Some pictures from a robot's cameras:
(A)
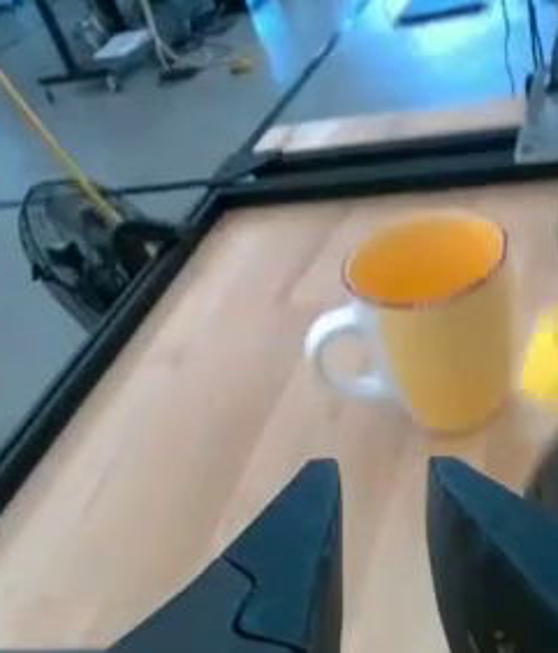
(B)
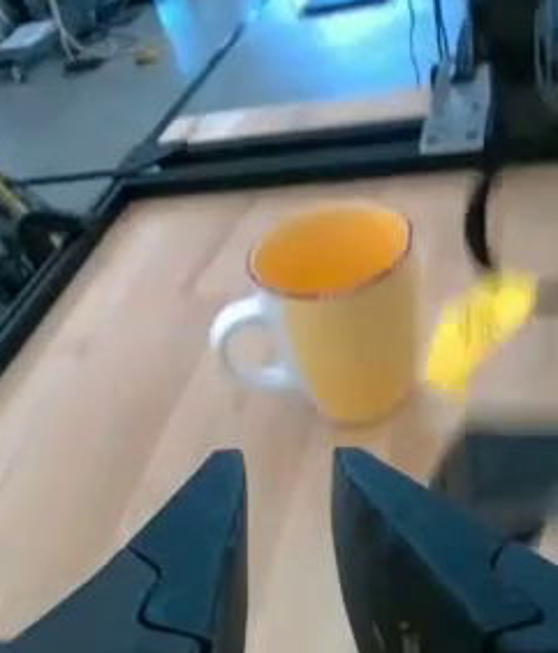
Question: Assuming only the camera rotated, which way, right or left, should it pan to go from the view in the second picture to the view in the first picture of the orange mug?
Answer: left

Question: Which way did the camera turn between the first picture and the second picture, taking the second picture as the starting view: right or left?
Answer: left

